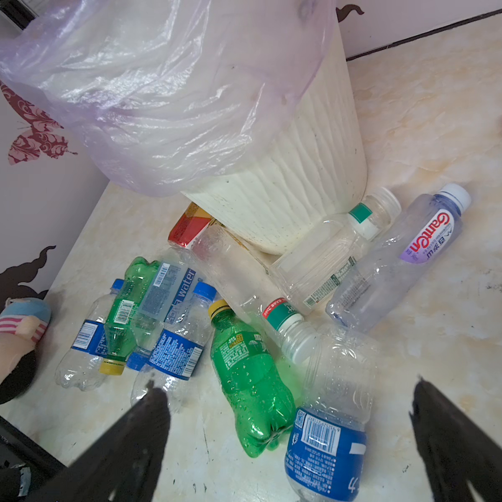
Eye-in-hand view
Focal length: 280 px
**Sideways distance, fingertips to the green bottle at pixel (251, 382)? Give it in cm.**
Left by 4.2 cm.

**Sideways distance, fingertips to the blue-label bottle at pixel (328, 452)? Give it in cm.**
Right by 2.8 cm.

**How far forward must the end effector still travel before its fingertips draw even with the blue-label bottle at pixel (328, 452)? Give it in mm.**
68 mm.

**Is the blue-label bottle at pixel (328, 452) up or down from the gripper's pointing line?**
Down.

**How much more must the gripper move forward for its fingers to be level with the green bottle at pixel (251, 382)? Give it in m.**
0.131 m.

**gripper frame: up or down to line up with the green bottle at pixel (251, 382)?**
Down.

